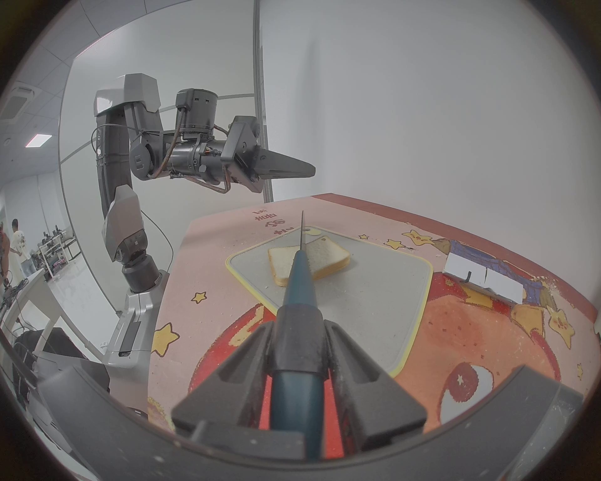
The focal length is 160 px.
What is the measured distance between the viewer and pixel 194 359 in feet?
0.346

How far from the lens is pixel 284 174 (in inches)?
7.49

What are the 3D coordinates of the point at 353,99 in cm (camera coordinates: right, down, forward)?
(20.1, -52.1, 46.8)

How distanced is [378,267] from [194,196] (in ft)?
1.995

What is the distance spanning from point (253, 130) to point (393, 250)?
276 millimetres

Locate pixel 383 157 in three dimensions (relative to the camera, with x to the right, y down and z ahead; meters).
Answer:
(0.272, -0.265, 0.456)

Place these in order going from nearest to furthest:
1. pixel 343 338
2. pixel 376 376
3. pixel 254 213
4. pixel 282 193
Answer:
pixel 376 376
pixel 343 338
pixel 254 213
pixel 282 193

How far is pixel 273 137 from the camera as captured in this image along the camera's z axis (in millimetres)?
1171

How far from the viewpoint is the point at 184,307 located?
15.9 centimetres

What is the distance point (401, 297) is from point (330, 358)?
0.432ft

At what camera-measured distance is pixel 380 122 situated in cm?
42.0

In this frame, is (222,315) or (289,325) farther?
(222,315)

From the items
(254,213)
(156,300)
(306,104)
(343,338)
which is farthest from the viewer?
(306,104)

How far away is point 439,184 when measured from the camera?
1.078 ft

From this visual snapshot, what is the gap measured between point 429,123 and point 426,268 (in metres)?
0.394

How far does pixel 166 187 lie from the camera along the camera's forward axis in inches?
18.24

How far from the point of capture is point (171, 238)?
1.761ft

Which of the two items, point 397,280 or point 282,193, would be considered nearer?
point 397,280

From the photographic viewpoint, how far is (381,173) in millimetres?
482

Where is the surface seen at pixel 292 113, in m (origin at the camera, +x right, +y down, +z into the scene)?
(-0.046, -0.774, 0.846)

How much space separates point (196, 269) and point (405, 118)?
622 mm

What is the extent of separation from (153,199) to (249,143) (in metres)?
0.562

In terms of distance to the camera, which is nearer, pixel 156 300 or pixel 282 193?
pixel 156 300
